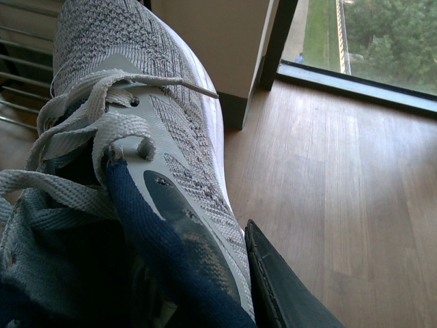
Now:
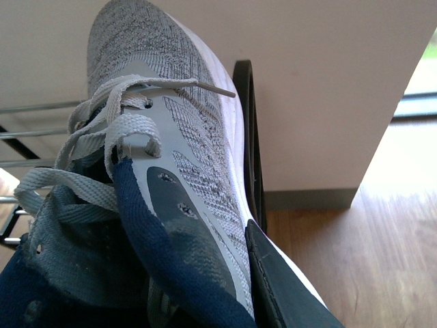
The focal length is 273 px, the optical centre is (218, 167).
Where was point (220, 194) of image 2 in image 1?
moved
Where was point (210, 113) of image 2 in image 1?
moved
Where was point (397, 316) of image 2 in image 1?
hidden
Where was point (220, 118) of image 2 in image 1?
moved
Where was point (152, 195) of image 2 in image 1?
on the gripper
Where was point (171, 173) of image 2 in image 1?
moved
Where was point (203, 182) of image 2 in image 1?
moved
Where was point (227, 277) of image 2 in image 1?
on the gripper
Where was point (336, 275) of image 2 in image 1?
hidden
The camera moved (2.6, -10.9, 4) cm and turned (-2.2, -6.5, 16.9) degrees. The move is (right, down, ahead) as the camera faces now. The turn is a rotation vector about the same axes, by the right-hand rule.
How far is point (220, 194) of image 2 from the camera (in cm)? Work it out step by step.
Same point in image 1: it moved, so can't triangulate
Depth ≈ 8.4 cm
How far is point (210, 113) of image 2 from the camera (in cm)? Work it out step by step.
Same point in image 1: it moved, so can't triangulate
Depth ≈ 12.0 cm
